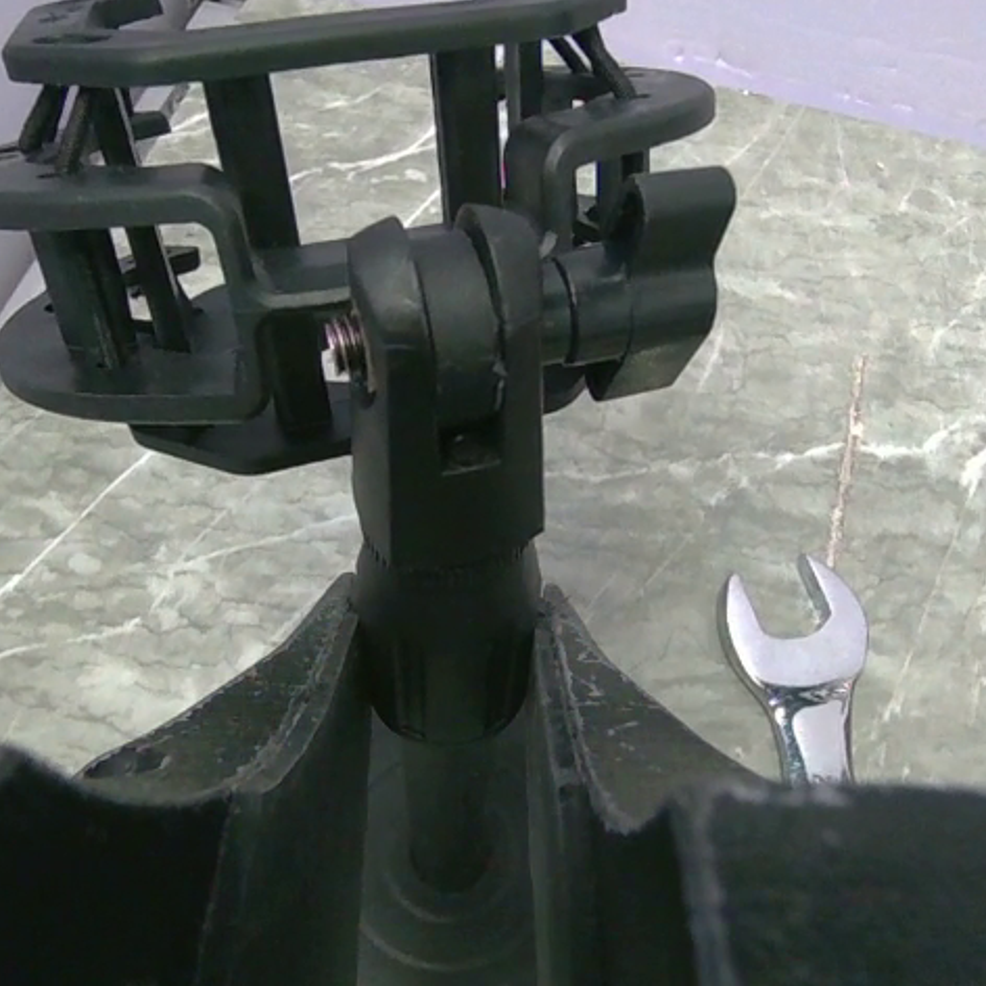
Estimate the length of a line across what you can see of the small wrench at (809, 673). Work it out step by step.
Real span ≈ 3.6 cm
Endpoints: (750, 689), (865, 658)
Span in pixels = √((865 − 750)² + (689 − 658)²) = 119 px
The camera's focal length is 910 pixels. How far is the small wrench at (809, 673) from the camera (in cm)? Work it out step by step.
Distance from the camera = focal length × real span / span in pixels = 910 × 3.6 / 119 = 27.5 cm
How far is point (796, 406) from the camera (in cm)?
31.0
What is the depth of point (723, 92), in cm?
37.5
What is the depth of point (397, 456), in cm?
10.0
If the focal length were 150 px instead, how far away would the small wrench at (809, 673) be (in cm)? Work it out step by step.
Distance from the camera = focal length × real span / span in pixels = 150 × 3.6 / 119 = 4.5 cm
